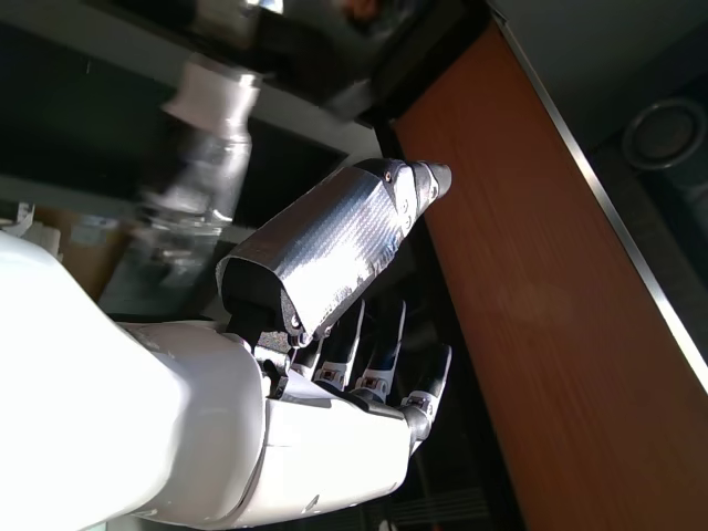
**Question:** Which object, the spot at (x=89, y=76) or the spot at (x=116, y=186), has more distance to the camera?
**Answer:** the spot at (x=116, y=186)

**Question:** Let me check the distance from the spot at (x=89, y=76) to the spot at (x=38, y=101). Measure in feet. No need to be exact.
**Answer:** 1 foot

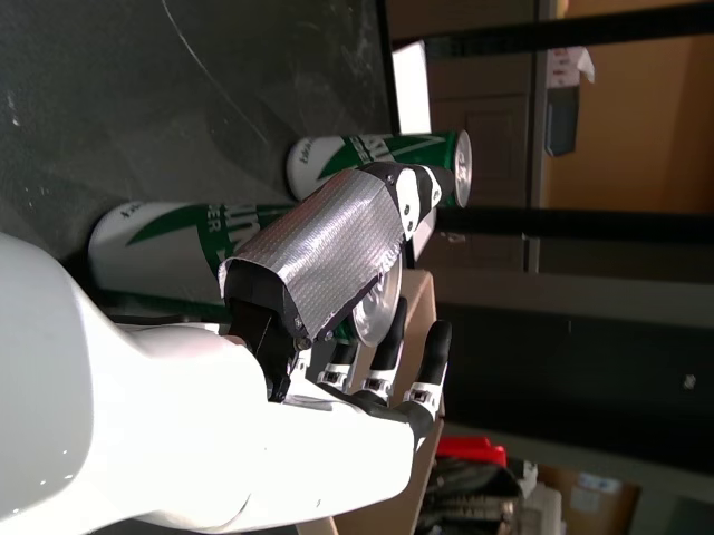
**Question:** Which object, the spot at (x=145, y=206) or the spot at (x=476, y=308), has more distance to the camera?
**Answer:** the spot at (x=476, y=308)

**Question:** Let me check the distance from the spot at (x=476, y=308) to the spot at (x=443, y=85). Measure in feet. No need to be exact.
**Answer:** 4 feet

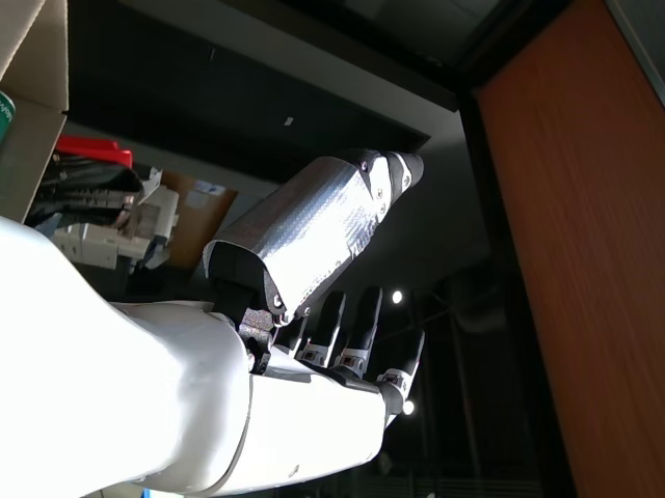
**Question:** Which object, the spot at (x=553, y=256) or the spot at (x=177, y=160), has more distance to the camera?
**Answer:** the spot at (x=177, y=160)

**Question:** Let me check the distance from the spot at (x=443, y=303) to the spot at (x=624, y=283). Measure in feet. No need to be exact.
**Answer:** 14 feet

